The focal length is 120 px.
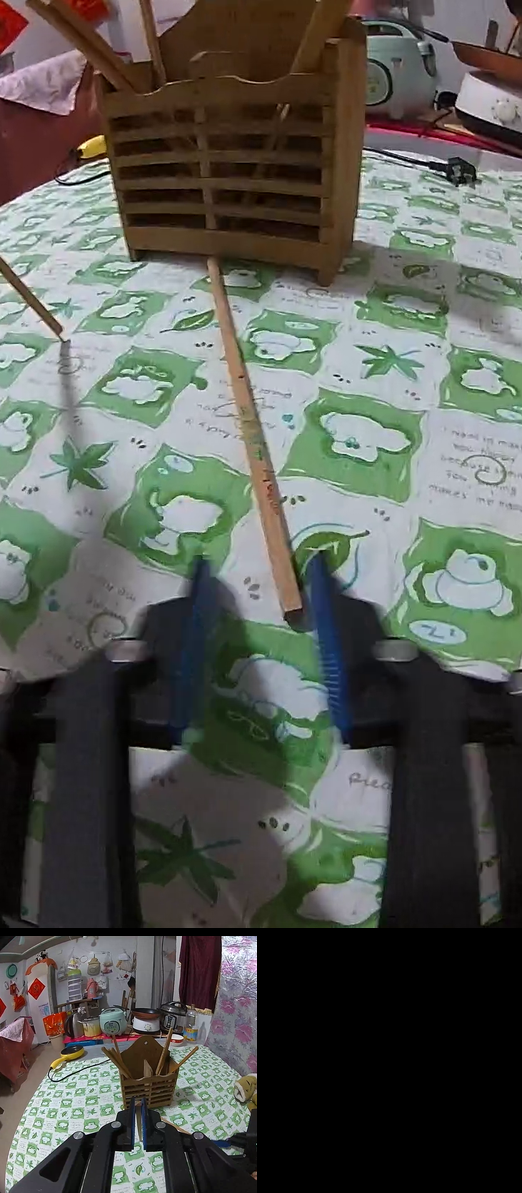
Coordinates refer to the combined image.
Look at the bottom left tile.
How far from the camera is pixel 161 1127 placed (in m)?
0.073

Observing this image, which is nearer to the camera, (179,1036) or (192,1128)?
(192,1128)

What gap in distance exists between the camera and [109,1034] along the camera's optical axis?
0.931 metres

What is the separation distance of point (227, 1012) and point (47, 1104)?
0.996 m

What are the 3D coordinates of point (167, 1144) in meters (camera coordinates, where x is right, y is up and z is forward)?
(0.022, -0.047, 0.058)

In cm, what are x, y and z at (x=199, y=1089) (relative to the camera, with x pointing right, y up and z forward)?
(26.0, -8.9, 38.3)

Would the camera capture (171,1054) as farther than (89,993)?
No

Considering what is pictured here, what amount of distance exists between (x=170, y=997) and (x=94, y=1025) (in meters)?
1.695

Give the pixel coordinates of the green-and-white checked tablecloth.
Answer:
(68, 1110)

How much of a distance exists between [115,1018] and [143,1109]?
0.848 meters

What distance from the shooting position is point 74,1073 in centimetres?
51.2

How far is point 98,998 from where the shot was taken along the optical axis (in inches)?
70.38

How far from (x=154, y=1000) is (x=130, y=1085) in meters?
2.240

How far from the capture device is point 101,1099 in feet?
1.220

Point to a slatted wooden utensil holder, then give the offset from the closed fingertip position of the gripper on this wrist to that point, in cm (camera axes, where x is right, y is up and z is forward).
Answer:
(149, 1092), offset (4.2, -2.8, 16.8)

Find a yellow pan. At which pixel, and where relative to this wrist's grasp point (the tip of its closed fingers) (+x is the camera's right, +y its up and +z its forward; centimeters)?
[72, 1052], offset (-33.3, 11.0, 51.8)

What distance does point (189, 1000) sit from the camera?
0.888m

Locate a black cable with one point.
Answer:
[75, 1072]

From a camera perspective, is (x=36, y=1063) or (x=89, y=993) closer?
(x=36, y=1063)

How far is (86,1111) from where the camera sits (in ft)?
1.073

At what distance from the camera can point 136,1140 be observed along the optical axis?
0.812ft
